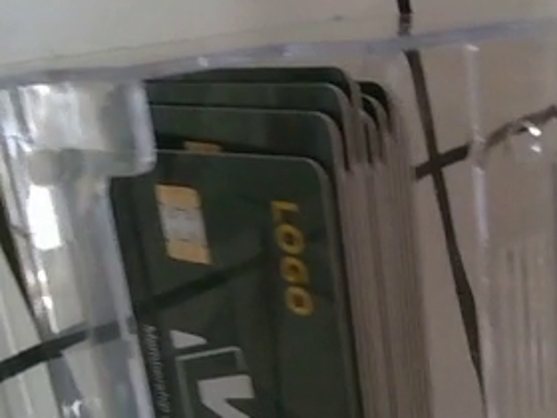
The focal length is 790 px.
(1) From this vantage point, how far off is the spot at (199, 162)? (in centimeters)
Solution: Approximately 10.5 cm.
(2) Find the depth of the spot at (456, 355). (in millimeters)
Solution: Approximately 211 mm.
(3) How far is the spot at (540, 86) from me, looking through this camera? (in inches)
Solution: Approximately 8.3 in.
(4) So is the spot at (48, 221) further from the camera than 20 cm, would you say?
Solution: No.
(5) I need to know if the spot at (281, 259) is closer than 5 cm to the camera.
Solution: No.
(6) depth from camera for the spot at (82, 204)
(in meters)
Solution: Approximately 0.156 m.
